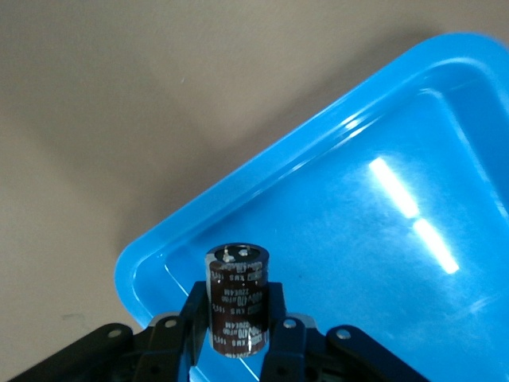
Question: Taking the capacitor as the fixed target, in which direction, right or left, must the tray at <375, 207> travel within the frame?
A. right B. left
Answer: B

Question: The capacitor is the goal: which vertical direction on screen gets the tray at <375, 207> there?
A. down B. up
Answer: A

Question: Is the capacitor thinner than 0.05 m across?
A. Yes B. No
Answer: A

